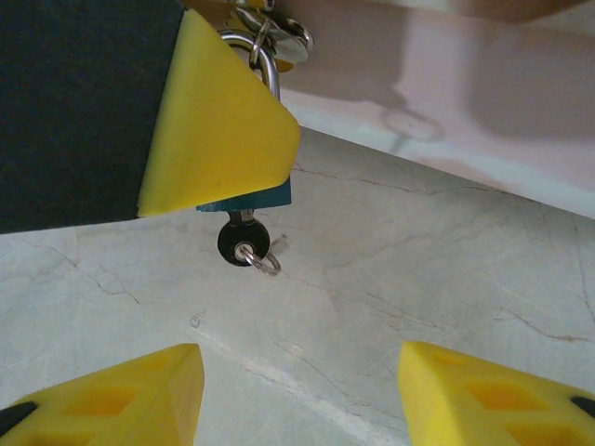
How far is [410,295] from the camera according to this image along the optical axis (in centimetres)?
15.4

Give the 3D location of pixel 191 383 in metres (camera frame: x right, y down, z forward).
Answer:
(-0.024, 0.037, 0.085)

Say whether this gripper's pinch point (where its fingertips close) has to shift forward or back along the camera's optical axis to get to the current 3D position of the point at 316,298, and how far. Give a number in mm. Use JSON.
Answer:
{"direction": "forward", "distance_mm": 75}

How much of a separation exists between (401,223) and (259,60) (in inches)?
3.62

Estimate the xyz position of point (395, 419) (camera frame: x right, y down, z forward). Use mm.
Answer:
(43, 82, 152)

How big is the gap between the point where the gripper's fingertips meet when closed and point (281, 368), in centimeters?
8.4

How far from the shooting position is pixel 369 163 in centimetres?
16.5

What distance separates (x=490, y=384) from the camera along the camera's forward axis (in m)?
0.071

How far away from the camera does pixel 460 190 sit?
5.98 inches

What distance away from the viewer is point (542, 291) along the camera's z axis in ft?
0.457

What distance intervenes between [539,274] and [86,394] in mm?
153

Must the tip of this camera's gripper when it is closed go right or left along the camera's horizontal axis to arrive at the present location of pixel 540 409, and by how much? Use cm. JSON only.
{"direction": "right", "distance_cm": 4.0}

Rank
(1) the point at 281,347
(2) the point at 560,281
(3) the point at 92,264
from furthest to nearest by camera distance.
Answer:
(3) the point at 92,264 > (1) the point at 281,347 > (2) the point at 560,281

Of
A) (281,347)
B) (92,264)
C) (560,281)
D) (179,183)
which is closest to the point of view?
(179,183)

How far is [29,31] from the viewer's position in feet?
0.150

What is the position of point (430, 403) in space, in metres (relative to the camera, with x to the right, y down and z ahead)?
(0.027, 0.036, 0.072)

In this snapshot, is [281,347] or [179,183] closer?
[179,183]

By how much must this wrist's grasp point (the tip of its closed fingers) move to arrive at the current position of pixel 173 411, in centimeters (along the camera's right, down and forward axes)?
(-2.6, 0.3, -1.9)

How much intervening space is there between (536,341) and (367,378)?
0.068 metres

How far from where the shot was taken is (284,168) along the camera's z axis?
8.7cm

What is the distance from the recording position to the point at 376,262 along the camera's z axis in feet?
0.525

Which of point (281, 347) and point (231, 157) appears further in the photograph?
point (281, 347)

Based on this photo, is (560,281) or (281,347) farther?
(281,347)

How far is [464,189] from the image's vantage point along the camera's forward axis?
15.1 centimetres

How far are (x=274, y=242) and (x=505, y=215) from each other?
0.327 ft

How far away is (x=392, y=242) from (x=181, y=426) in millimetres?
111

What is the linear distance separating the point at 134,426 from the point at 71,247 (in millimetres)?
193
